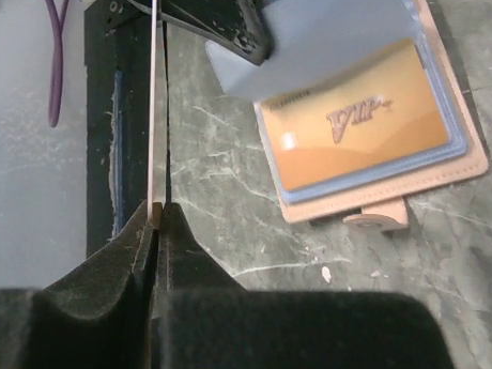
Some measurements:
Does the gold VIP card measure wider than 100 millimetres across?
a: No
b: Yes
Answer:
a: No
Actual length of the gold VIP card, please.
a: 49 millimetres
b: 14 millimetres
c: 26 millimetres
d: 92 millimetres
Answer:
d: 92 millimetres
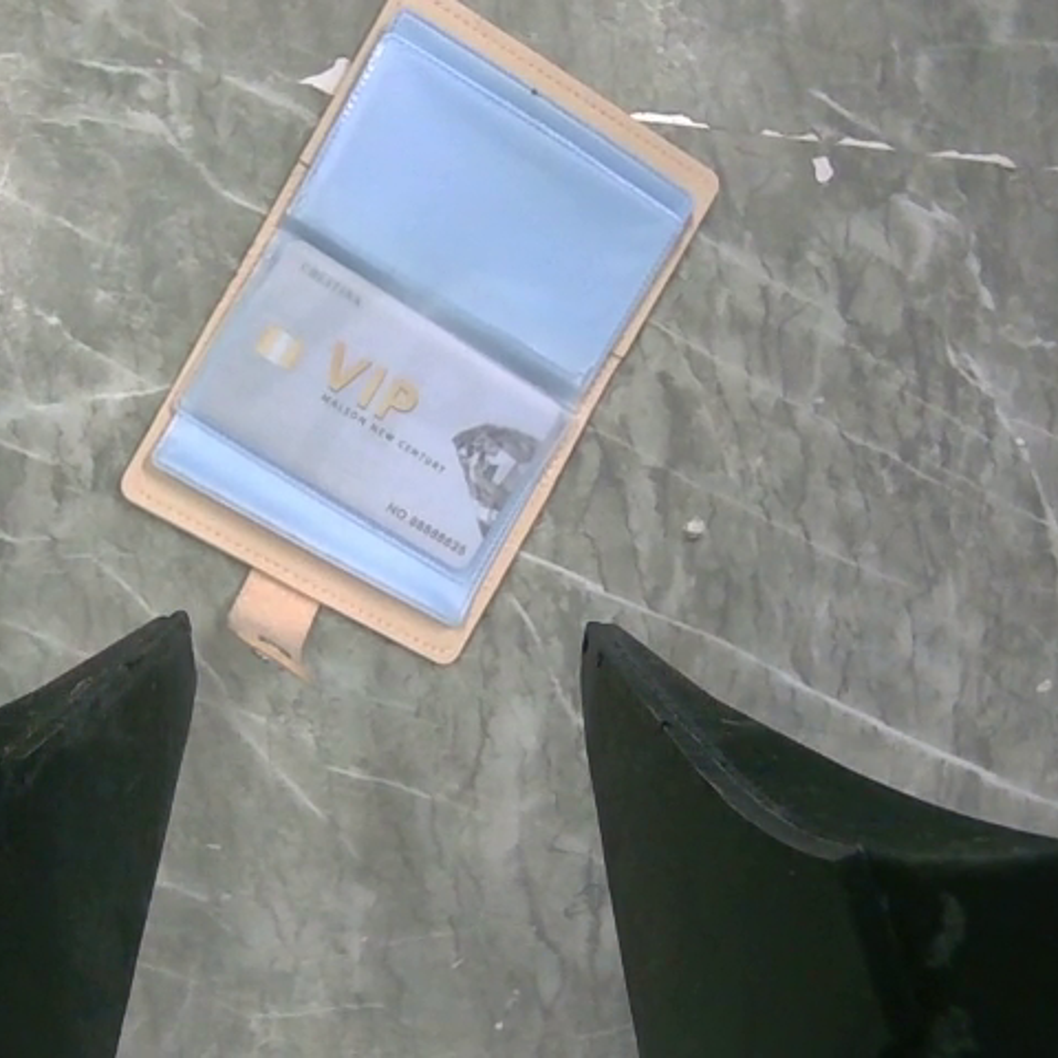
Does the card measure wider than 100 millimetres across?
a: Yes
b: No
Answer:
b: No
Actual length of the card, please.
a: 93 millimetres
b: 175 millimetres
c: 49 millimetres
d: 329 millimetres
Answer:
a: 93 millimetres
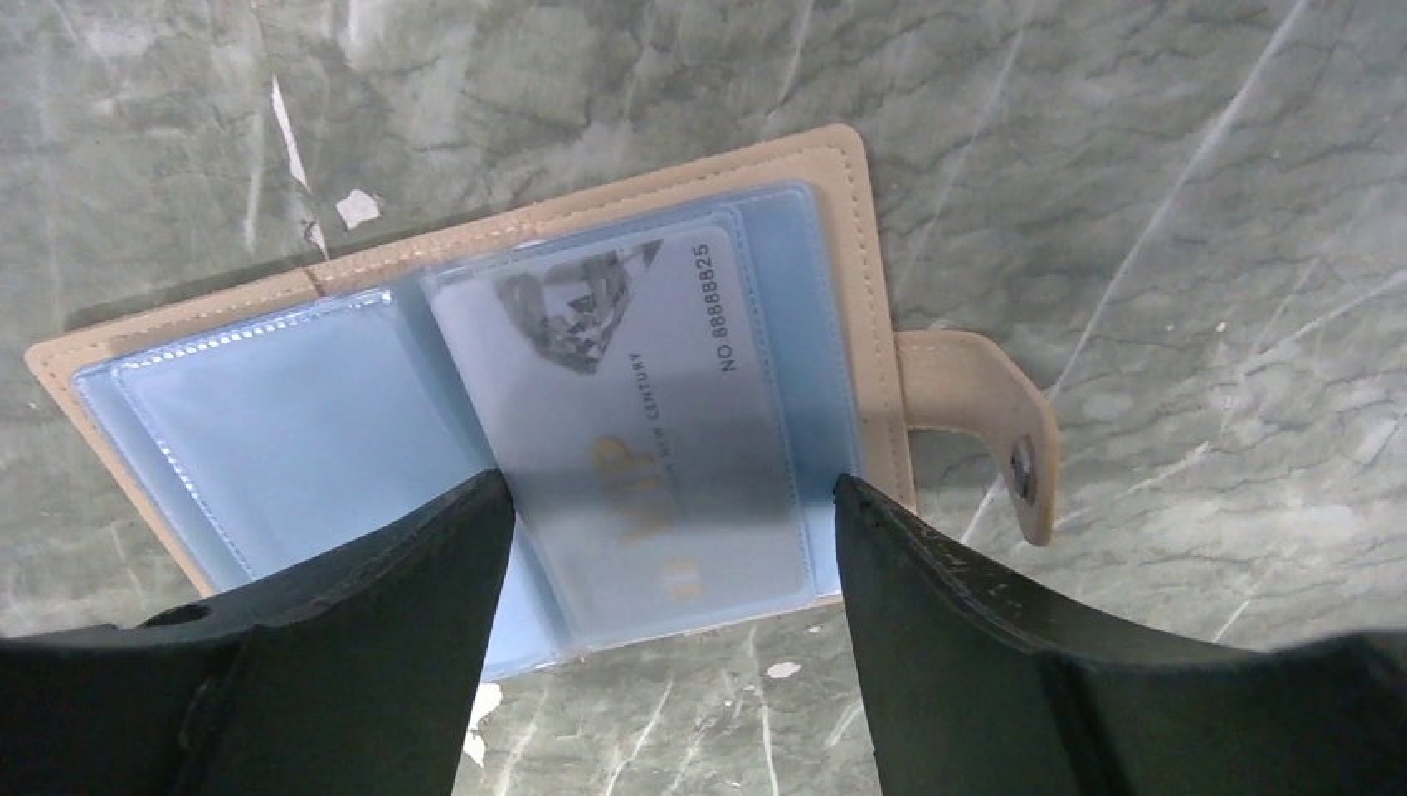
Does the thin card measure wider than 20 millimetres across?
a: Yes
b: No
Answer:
a: Yes
